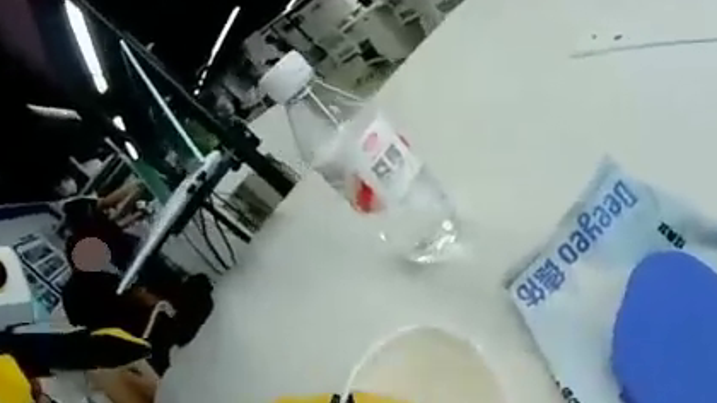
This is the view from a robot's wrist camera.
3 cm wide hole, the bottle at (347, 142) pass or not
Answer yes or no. no
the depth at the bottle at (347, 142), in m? about 0.211 m
